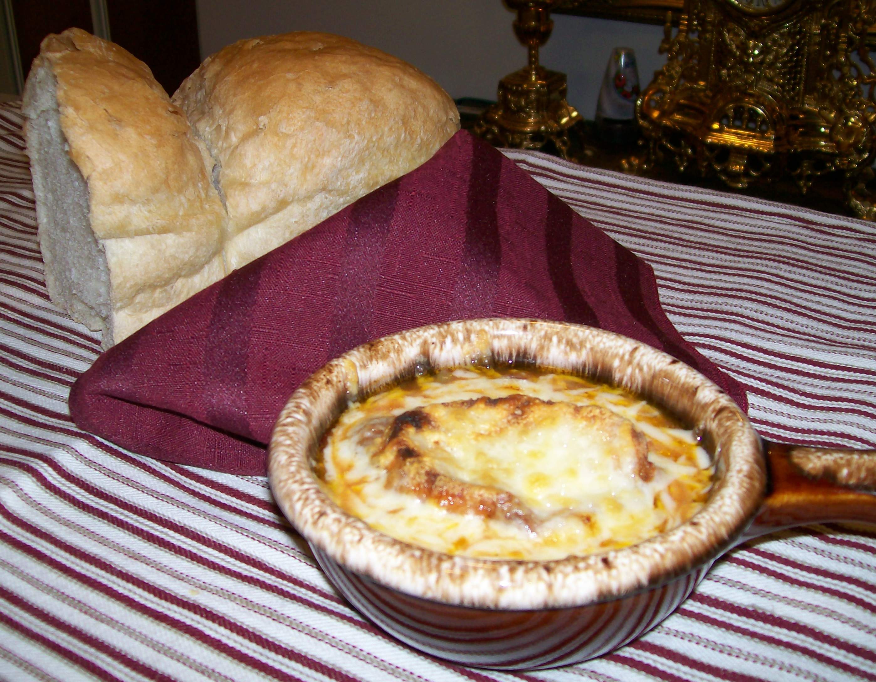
1. Which is larger when measured along its greatest length, the melted cheese topping or the browned cheese crust @ column 487, row 421? Tell me briefly.
Going with the melted cheese topping.
2. The loaf of bread @ column 206, row 159 is how far from the burgundy cloth napkin @ column 364, row 300? Tell me briefly.
About 3.9 in, straight-line.
3. Work out how long the bowl rim is. Tell me briefly.
5.0 in.
4. How far should the jaws open to grab the loaf of bread @ column 206, row 159? Answer in a sentence.
That'd be about 3.9 in.
5. How far does the camera sit from the melted cheese topping? Answer in a sentence.
The depth is 13.9 in.
6. How far is the loaf of bread @ column 206, row 159 from me, looking through this camera? Tell me briefly.
About 19.6 in.
